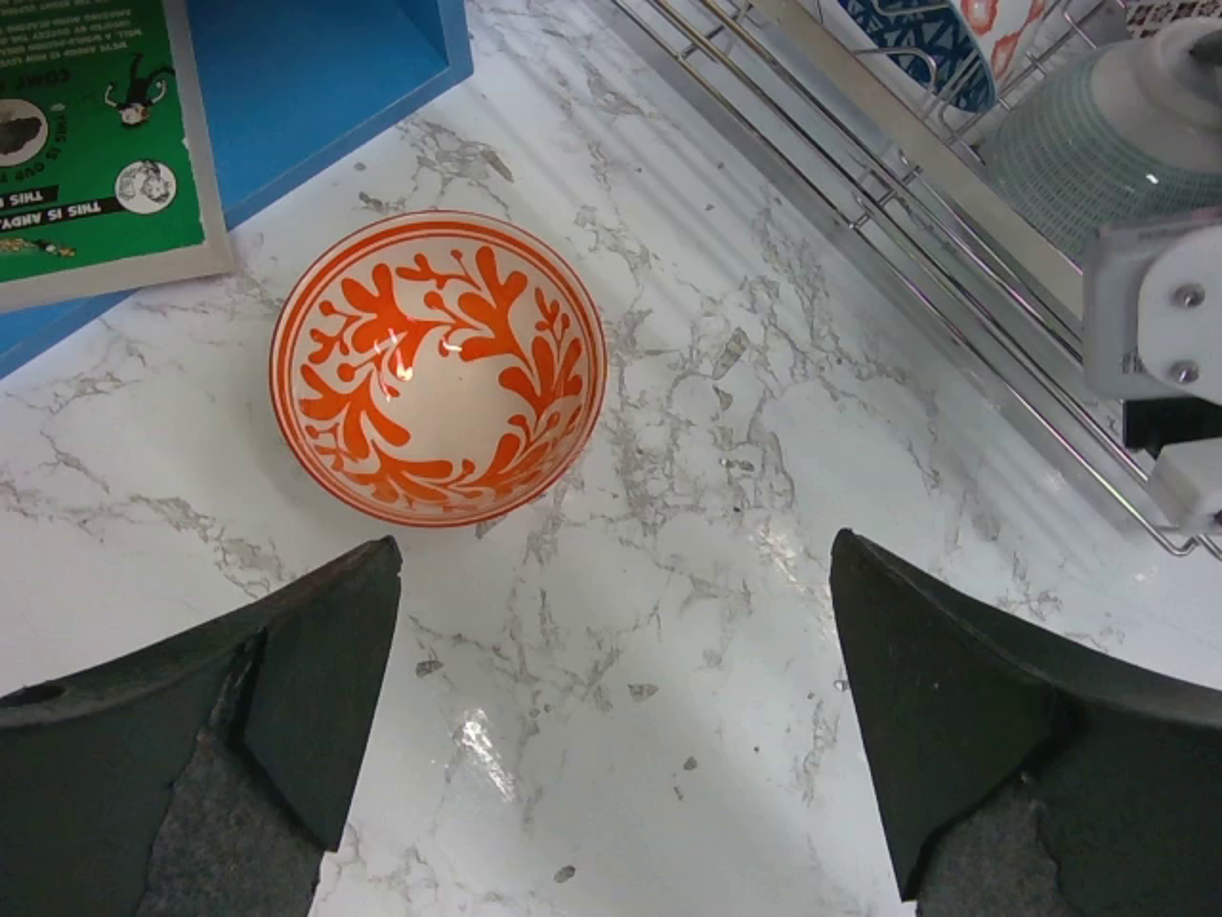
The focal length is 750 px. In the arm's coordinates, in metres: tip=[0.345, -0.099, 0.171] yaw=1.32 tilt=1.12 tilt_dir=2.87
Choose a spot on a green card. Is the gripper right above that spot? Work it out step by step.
Green card: at (77, 115)
Spot straight below the gripper: (601, 600)
Gap right in the image ≈ -0.206 m
Gap up in the image ≈ 0.184 m
Image right, in the arm's axes = (cos(yaw), sin(yaw)) = (cos(1.32), sin(1.32)) = (0.248, 0.969)
Image up, in the arm's axes = (-sin(yaw), cos(yaw)) = (-0.969, 0.248)
Move = gap right × image right + gap up × image up = -0.206 × (0.248, 0.969) + 0.184 × (-0.969, 0.248) = (-0.229, -0.154) m
New position = tip + move = (0.345, -0.099) + (-0.229, -0.154) = (0.116, -0.253) m
Length of the move = √((-0.229)² + (-0.154)²) = 0.276 m
Lined up (within 0.02 m)? 0.276 ≥ 0.02, so no
